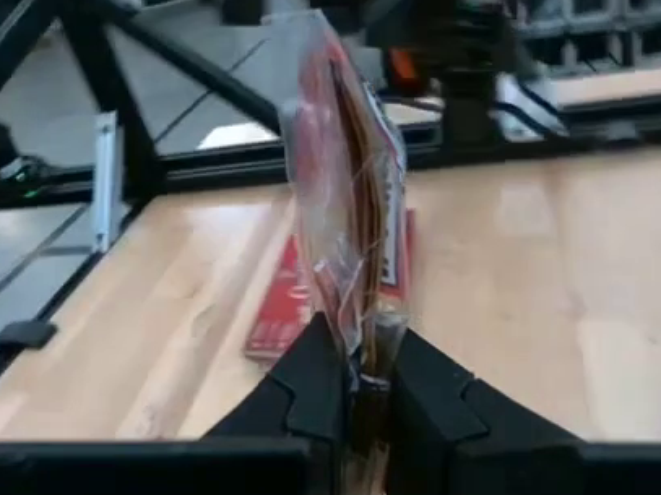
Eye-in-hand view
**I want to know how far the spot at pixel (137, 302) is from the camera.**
about 17.9 inches

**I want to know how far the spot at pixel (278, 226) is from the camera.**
about 20.0 inches

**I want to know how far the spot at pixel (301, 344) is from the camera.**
about 3.5 inches

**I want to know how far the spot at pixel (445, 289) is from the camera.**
about 15.2 inches

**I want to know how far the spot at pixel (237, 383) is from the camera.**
about 13.8 inches

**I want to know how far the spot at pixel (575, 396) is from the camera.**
about 11.5 inches

